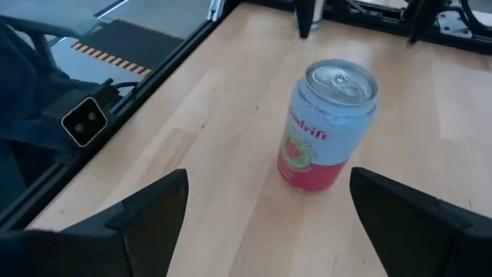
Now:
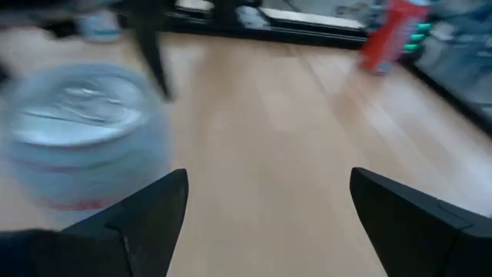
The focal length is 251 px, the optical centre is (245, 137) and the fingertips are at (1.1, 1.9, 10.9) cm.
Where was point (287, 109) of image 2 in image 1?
[462, 121]
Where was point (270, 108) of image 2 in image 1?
[442, 115]
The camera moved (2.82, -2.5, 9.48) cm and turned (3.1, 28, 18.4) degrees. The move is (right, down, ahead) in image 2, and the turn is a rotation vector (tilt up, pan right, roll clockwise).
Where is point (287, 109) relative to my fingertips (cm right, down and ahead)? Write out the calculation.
Same point in image 1: (462, 121)
Lens distortion: small
Without the rotation = (462, 121) rotated by (-3.1, -28, -18.4) degrees = (293, 101)
Shift in y = 101 - 109 = -8 px, too small to triangulate
Estimated depth ≈ 33.2 cm
Right of the camera = (x - centre x) · depth / focal length = (287 - 245) · 33.2 / 251 = 5.6 cm
Down from the camera = (y - centre y) · depth / focal length = (109 - 137) · 33.2 / 251 = -3.7 cm
Offset = (right, down, depth) - fingertips = (5.6, -3.7, 33.2) - (1.1, 1.9, 10.9) = (4.5, -5.6, 22.3) cm
If I closed now, would that point be between the fingertips? no
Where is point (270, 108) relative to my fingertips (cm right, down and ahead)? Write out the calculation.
Same point in image 1: (442, 115)
Lens distortion: small, but there's too little parallax to triangulate reliably
Estimated depth ≈ 32.7 cm
Right of the camera = (x - centre x) · depth / focal length = (270 - 245) · 32.7 / 251 = 3.3 cm
Down from the camera = (y - centre y) · depth / focal length = (108 - 137) · 32.7 / 251 = -3.8 cm
Offset = (right, down, depth) - fingertips = (3.3, -3.8, 32.7) - (1.1, 1.9, 10.9) = (2.2, -5.7, 21.8) cm
If I closed now, would that point be between the fingertips? no
